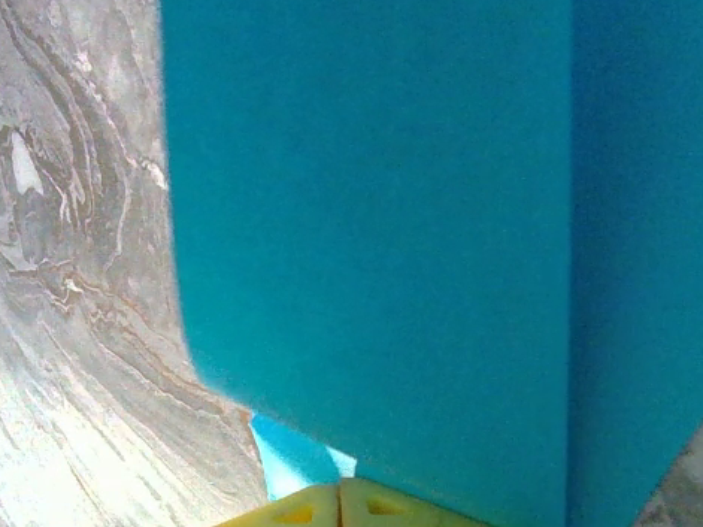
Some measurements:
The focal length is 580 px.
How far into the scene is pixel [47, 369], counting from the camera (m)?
0.197 m

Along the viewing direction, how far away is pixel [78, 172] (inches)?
5.4 in

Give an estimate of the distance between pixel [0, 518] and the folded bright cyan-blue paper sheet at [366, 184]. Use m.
0.393 m

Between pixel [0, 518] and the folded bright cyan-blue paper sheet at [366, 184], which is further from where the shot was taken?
Pixel [0, 518]

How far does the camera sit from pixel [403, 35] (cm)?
6.6 cm

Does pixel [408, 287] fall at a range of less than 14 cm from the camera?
Yes

